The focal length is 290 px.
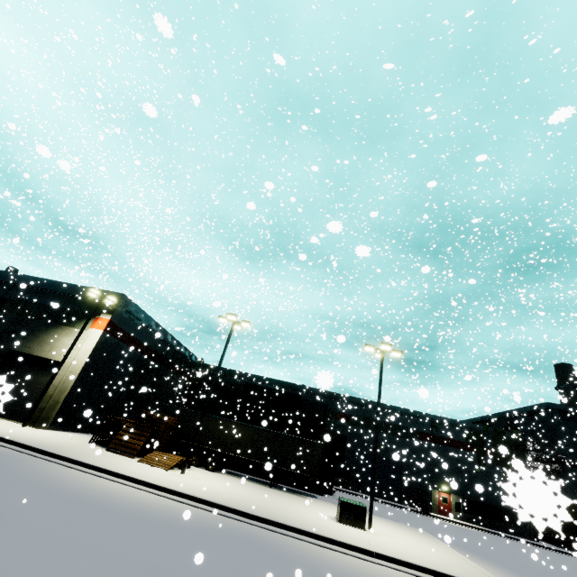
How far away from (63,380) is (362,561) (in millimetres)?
22623

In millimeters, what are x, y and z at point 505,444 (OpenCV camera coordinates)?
(27409, 19773, 36469)

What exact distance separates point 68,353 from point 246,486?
51.2 feet

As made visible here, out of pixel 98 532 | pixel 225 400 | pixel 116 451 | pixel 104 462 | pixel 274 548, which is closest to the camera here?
pixel 98 532

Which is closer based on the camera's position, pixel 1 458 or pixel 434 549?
pixel 1 458

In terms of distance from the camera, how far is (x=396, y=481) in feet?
117

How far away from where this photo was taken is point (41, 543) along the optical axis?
6164 mm

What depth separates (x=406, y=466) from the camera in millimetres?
36188

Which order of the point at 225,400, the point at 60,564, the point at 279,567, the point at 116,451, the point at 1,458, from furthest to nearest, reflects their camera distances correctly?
the point at 225,400 → the point at 116,451 → the point at 1,458 → the point at 279,567 → the point at 60,564

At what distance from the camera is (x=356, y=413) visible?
39531 mm

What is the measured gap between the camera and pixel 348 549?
36.8ft

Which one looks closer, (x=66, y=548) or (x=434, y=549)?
(x=66, y=548)

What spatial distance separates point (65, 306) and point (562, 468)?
188 ft

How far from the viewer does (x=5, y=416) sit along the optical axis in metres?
21.0

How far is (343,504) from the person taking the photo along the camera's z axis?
49.5ft

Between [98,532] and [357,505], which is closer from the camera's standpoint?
[98,532]

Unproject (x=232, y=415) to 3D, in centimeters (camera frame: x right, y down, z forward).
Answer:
(-593, 1334, 3038)

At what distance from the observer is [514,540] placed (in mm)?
30062

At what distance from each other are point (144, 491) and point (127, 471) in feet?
7.71

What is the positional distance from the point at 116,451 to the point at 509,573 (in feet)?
76.1

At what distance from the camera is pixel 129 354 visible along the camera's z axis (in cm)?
2741

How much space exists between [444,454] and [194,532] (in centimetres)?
3810

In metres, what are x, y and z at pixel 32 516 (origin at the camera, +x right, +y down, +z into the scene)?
(-6.50, 5.77, 7.31)
